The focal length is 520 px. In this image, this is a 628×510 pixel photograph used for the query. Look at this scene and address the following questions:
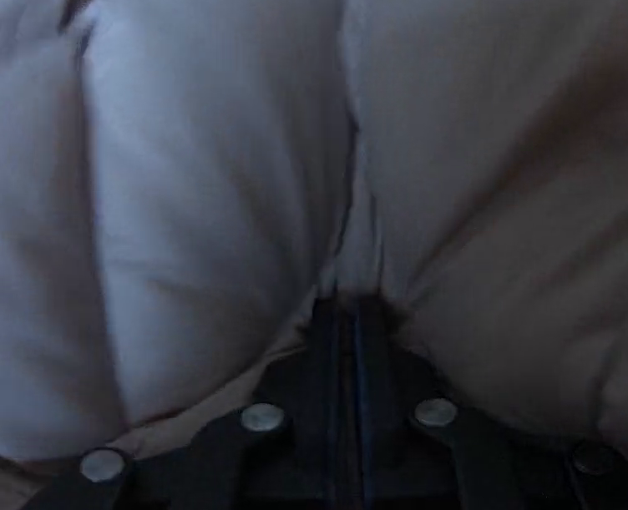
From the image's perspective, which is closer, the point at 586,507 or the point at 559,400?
the point at 586,507

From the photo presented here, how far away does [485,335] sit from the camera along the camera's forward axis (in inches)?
3.62

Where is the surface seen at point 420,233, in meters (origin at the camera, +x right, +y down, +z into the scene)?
(0.022, -0.004, 0.103)

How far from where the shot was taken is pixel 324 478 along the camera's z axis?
2.67 inches

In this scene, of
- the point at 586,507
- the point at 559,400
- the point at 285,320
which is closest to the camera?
the point at 586,507

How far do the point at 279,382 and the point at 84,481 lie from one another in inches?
1.44

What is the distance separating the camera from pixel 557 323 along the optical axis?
0.264 ft

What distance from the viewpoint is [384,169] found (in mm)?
111

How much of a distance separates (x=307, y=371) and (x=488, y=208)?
0.143ft

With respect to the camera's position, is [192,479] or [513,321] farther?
[513,321]

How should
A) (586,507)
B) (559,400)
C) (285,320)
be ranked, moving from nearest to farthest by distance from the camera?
(586,507) < (559,400) < (285,320)

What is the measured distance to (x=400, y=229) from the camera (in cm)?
10.8

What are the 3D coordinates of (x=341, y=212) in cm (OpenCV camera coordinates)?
(0.7, -1.0, 12.1)

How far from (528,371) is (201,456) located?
2.23 inches

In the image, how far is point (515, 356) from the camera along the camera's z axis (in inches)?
3.42

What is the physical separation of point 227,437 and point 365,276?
0.176 ft

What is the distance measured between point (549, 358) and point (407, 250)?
1.52 inches

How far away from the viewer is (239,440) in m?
0.072

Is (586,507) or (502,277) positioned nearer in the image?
(586,507)

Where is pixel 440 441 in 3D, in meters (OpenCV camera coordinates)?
(0.018, 0.028, 0.071)

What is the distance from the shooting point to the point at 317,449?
0.236 feet

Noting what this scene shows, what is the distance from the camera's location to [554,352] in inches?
3.17
